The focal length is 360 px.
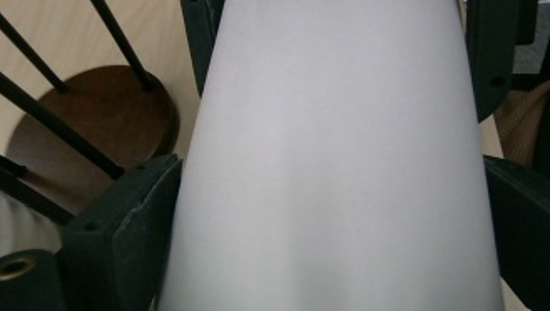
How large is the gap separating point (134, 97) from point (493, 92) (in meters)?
0.21

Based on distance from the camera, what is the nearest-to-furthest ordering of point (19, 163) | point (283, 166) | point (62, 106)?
point (283, 166), point (19, 163), point (62, 106)

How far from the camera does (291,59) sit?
0.06 meters

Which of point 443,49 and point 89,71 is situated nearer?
point 443,49

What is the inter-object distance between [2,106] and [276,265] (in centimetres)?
30.5

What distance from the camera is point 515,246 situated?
0.07 m

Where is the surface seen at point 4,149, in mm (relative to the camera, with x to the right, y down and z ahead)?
(-185, -4, 253)

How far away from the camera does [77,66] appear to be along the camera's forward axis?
0.28 metres

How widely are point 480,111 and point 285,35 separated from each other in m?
0.05

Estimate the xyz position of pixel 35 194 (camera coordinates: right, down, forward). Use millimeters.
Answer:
(-99, 16, 153)

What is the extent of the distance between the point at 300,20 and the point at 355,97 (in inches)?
0.73

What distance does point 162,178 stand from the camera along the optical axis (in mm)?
79

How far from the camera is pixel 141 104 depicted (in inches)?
9.36

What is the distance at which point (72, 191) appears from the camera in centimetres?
20.9

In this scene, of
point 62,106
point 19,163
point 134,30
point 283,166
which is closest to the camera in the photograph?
point 283,166

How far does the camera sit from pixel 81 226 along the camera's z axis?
0.202 ft

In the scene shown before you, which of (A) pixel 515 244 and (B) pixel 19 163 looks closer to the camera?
(A) pixel 515 244

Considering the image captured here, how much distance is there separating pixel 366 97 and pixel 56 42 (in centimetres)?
32.3

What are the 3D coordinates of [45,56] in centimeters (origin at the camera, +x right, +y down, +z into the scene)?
(-18.5, -8.0, 29.7)

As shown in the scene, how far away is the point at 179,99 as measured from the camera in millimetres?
251

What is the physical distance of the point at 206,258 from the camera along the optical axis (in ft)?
0.20

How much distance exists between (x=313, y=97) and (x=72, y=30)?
0.32 meters

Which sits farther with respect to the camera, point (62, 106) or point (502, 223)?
point (62, 106)
